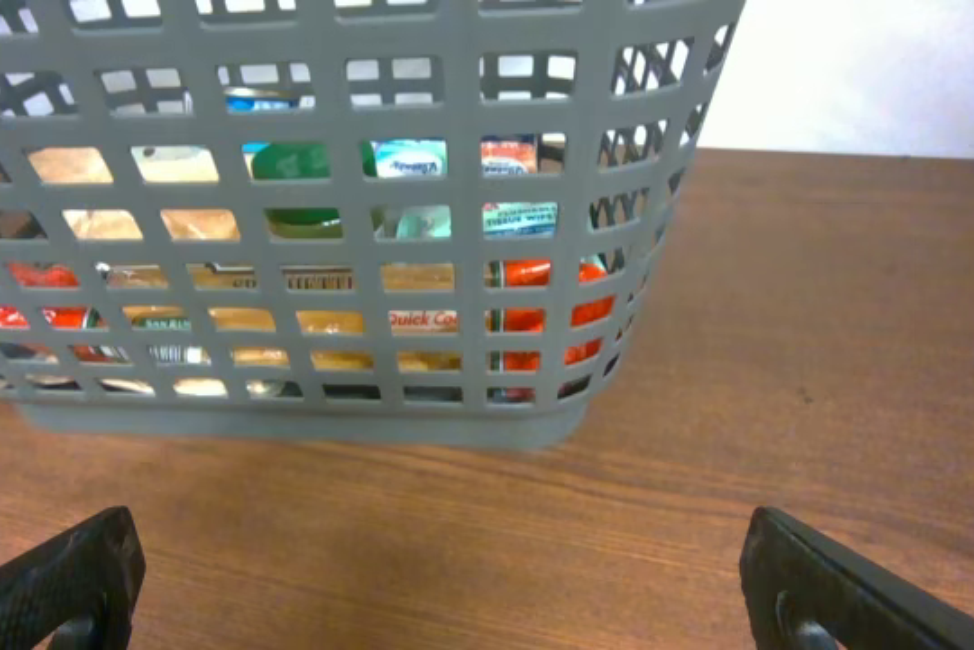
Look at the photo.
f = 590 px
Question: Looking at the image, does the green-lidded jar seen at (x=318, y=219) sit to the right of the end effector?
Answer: no

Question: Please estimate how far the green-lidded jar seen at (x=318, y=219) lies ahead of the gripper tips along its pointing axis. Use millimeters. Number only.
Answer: 132

